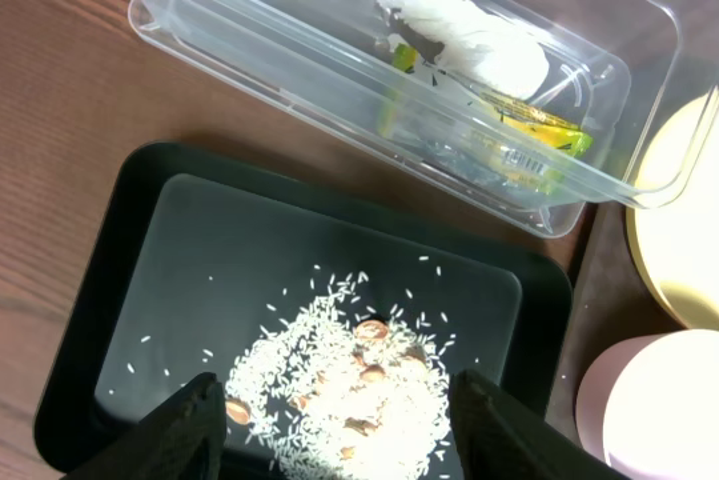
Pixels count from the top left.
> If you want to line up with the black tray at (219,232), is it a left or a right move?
left
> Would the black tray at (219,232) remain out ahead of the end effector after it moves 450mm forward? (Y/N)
N
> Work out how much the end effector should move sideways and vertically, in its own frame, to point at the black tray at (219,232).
left by 73mm, then down by 46mm
